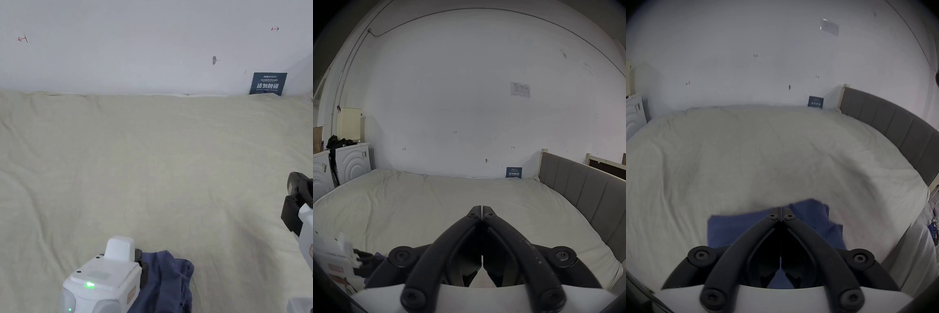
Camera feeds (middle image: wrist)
Prompt: For this image, determine the depth of the spot at pixel 576,204. Use m. No need to be exact. Use a full sentence.
Response: The camera sees the spot at pixel 576,204 at a depth of 0.45m.

Prompt: Find the depth of the spot at pixel 476,132. Use m. No need to be exact. Use a full sentence.
Response: Relative to the camera, the spot at pixel 476,132 sits at a depth of 1.16m.

Prompt: The spot at pixel 388,126 is how far from the camera, in m? No need to be exact. Tell me briefly.
Response: The camera depth at the spot at pixel 388,126 is 1.26m.

Prompt: Tell me how far it is between the spot at pixel 428,222 and the spot at pixel 517,75. Use m. No need to be exact. Use a full sentence.
Response: The distance of the spot at pixel 428,222 from the spot at pixel 517,75 is about 1.50m.

Prompt: Is it the spot at pixel 504,120 or the spot at pixel 428,222 that's farther from the camera? Use a full sentence.
Response: Comparing the spot at pixel 504,120 with the spot at pixel 428,222, the object at greater depth is the spot at pixel 504,120.

Prompt: Tell me the distance from the viewpoint to the spot at pixel 517,75. Use m. No need to be exact. Use a full sentence.
Response: The distance between the lens and the spot at pixel 517,75 is 1.00m.

